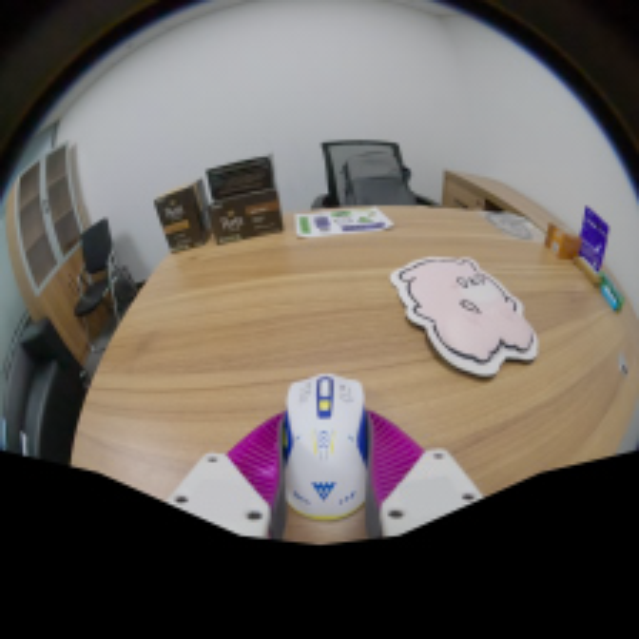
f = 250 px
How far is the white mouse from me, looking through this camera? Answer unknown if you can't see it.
Roughly 12.3 cm from the viewpoint.
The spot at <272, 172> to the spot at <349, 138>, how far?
Roughly 125.3 cm.
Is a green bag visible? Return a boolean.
False
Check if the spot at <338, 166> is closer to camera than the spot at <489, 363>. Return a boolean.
False
